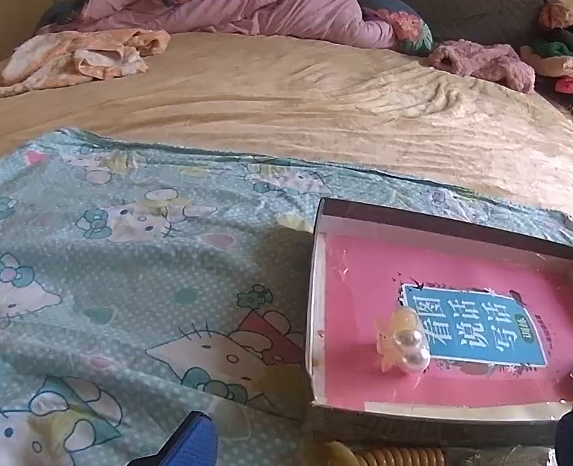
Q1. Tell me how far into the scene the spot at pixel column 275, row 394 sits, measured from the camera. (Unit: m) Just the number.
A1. 0.25

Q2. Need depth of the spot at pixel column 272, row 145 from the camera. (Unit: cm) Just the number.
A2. 57

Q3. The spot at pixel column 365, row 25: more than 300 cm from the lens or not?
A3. nope

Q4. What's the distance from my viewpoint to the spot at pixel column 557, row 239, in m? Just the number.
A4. 0.46

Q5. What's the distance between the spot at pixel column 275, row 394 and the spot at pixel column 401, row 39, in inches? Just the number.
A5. 59

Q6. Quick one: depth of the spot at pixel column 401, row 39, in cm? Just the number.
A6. 143

